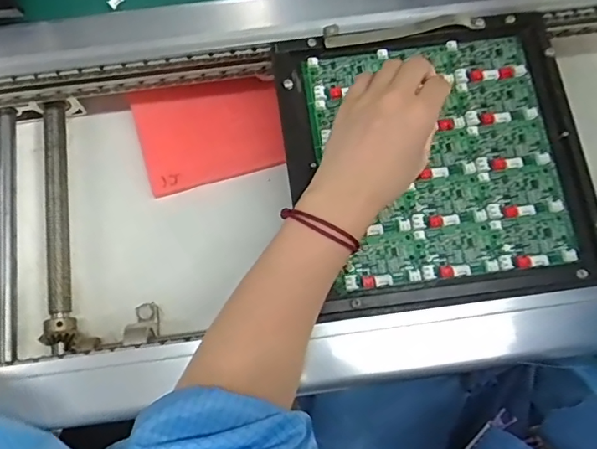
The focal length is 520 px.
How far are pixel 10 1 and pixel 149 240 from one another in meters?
0.22

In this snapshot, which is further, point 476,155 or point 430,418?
point 430,418

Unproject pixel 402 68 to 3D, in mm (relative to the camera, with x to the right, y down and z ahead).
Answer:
(68, -102, 346)

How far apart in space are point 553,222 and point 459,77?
130 millimetres

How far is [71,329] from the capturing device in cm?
44.4

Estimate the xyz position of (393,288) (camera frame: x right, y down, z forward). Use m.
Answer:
(0.069, 0.047, 0.389)

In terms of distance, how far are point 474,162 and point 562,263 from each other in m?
0.10

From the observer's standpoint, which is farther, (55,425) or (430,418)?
(430,418)

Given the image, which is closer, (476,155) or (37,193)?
(476,155)

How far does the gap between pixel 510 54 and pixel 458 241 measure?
14.8 centimetres

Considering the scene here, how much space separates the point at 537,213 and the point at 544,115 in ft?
0.24

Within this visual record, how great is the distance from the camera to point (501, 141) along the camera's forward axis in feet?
1.34

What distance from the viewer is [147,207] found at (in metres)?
0.49

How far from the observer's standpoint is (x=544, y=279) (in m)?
0.38

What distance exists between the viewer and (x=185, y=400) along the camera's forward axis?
29.1 cm

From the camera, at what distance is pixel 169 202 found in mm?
489

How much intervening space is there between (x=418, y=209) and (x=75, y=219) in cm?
32.2

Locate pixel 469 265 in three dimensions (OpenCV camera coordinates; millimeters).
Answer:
(125, 30, 391)

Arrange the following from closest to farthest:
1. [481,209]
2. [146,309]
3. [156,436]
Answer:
[156,436]
[481,209]
[146,309]

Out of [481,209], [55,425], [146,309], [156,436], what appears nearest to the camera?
[156,436]

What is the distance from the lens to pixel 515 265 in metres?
0.39

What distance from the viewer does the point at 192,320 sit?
0.48 meters

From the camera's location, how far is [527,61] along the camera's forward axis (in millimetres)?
398
